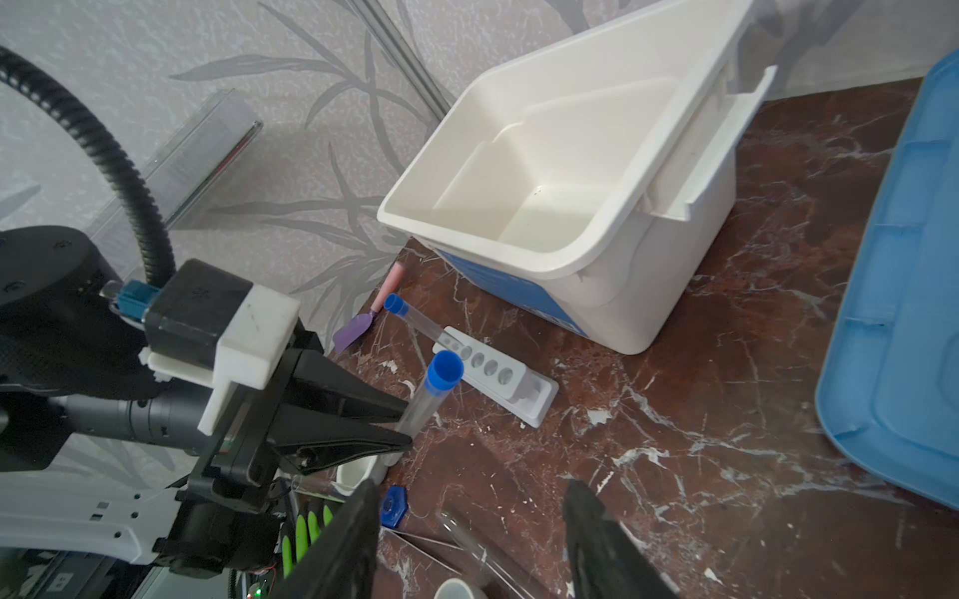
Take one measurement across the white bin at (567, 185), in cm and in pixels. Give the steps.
Real size ~ 30.4 cm
Edges: (493, 68), (728, 211)
Size in pixels = sqrt((728 - 493)**2 + (211 - 68)**2) = 275 px
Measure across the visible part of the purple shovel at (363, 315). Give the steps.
Real size ~ 19.9 cm
Edges: (334, 350), (405, 268)
Size in pixels = sqrt((405 - 334)**2 + (350 - 268)**2) = 108 px
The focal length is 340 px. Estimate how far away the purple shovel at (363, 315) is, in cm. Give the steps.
Distance from the camera = focal length * real size / size in pixels = 340 * 19.9 / 108 = 62.6 cm
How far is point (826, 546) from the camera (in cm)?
19.4
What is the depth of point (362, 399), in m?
0.21
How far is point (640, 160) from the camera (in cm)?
19.0
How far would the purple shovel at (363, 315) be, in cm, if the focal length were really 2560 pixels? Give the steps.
Distance from the camera = focal length * real size / size in pixels = 2560 * 19.9 / 108 = 471.7 cm
